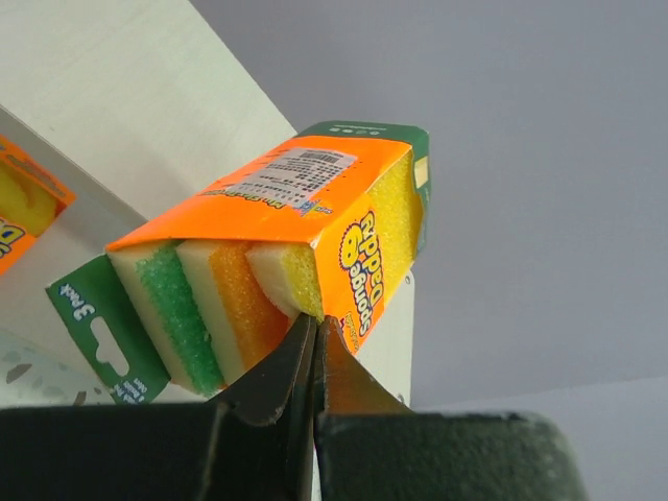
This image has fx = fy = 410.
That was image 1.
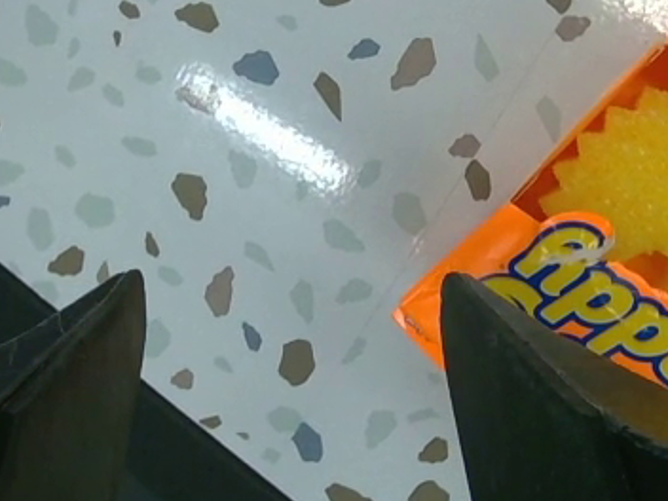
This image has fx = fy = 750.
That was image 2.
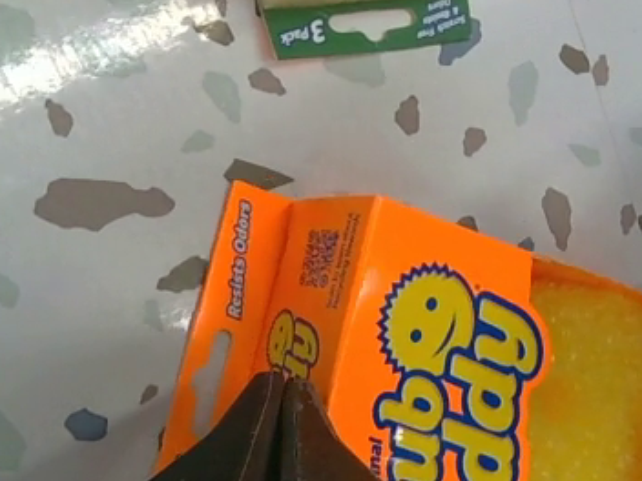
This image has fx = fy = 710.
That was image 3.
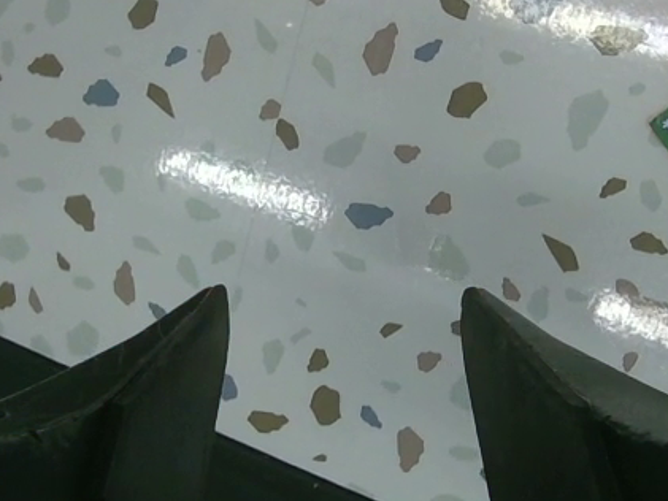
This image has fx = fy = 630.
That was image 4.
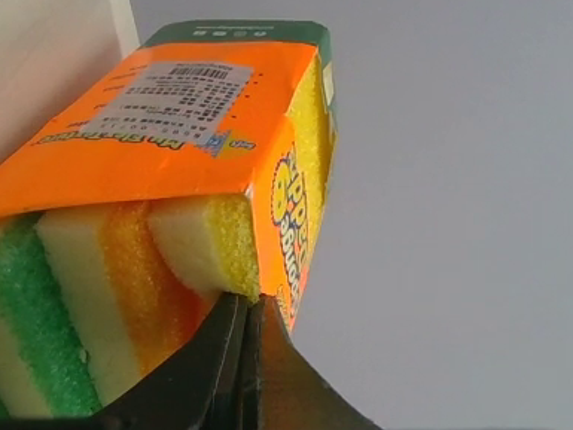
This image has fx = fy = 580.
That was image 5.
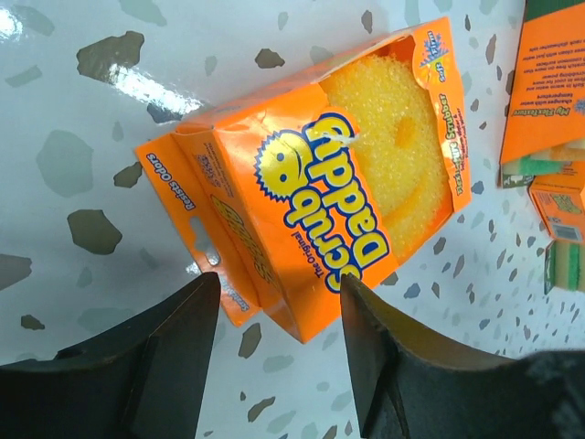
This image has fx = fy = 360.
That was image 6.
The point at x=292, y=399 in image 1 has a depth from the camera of 0.08 m.
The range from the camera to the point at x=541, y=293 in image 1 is 0.68 m.
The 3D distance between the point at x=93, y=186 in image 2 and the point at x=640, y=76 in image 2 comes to 0.21 m.
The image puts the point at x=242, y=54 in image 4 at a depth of 0.26 m.
